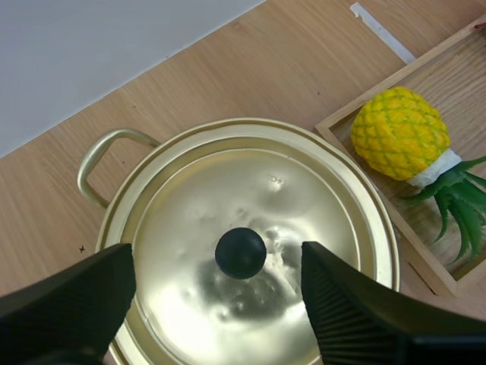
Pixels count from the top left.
If the camera panned right, would the pineapple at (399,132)'s distance from the centre of the view grow? No.
If someone pokes the left side of the lid from the camera's perspective, does it slide closer or farther with respect to the pineapple? Closer.
With y pointing up, when moving the mouse from the pineapple to the black knob, is the vertical offset positive or negative? Negative.
